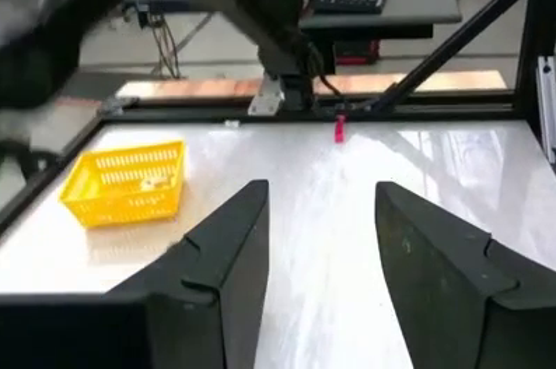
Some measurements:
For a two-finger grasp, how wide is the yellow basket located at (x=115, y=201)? about 15.6 cm
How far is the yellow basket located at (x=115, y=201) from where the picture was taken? about 57.1 cm
